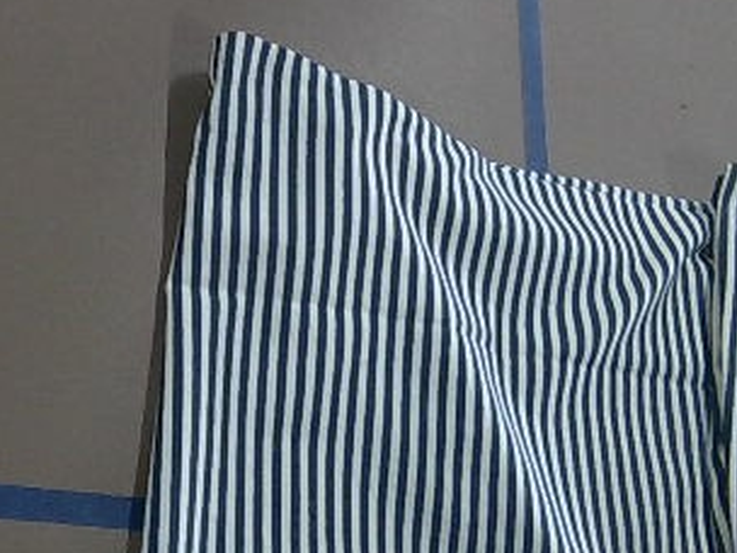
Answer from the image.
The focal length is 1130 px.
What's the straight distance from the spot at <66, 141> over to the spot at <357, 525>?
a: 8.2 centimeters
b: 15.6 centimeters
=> b
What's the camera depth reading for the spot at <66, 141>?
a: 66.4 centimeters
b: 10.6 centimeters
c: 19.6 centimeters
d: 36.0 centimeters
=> d
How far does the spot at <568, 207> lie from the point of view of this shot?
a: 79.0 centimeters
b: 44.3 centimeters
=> b
